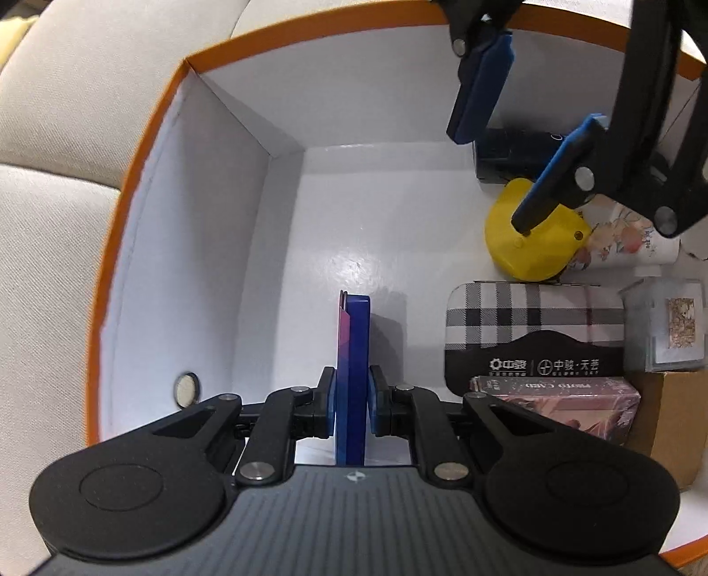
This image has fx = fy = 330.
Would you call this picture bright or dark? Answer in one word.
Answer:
Bright
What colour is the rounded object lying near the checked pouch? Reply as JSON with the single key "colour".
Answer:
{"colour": "yellow"}
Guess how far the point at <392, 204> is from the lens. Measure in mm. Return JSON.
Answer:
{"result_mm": 194}
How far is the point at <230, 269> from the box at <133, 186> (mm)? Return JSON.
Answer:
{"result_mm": 91}
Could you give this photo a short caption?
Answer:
Gripper holding a slim blue item over a box
